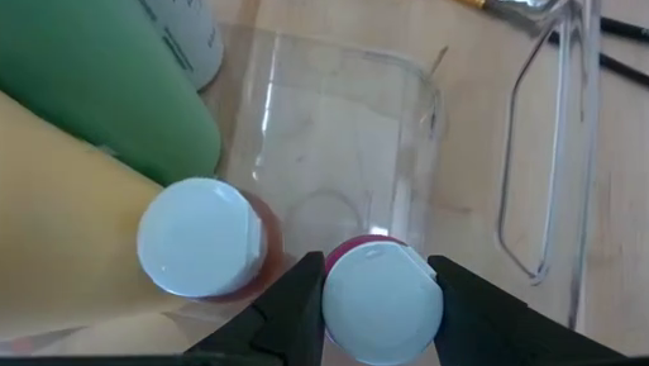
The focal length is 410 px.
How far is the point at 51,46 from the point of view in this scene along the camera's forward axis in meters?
0.08

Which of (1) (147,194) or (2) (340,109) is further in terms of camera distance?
(2) (340,109)

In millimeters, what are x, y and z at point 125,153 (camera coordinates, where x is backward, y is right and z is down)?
(-128, -61, -9)

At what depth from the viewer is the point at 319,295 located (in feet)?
0.29

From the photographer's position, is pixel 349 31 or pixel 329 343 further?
pixel 349 31

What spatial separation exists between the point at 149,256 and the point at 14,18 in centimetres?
5.1

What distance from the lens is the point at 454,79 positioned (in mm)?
214

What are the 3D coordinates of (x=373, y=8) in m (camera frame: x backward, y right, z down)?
(-0.224, 0.027, -0.094)

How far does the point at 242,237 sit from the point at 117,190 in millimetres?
32

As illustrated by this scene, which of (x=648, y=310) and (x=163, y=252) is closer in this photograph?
(x=163, y=252)

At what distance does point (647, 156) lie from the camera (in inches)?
8.02

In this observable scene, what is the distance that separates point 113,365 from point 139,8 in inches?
4.58

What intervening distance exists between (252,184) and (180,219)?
0.11 metres

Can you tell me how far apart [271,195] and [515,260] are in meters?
0.12

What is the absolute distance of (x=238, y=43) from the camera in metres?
0.22

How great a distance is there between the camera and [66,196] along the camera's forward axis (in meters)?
0.08

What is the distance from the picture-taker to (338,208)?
198mm

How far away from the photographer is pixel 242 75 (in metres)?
0.21

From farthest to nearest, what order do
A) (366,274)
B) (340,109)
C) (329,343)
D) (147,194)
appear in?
(340,109) → (329,343) → (147,194) → (366,274)

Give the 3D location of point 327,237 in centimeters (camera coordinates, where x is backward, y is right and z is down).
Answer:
(-19.5, 0.1, 2.6)

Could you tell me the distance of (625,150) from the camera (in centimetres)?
20.5

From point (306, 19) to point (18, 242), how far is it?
0.19 metres

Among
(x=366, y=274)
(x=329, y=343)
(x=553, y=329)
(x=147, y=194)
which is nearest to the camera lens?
(x=553, y=329)
